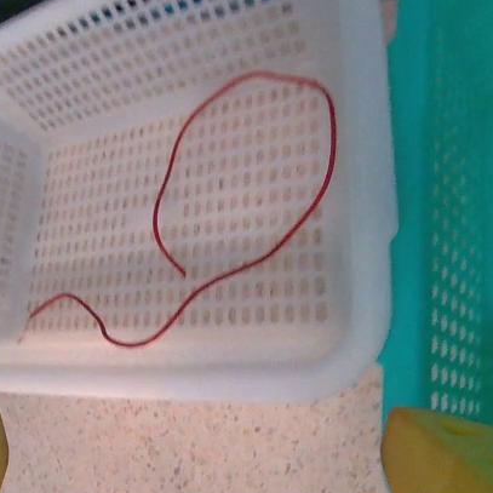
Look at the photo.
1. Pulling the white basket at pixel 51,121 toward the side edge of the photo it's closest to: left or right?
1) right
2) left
2
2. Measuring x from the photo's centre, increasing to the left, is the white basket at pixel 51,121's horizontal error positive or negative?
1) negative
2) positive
2
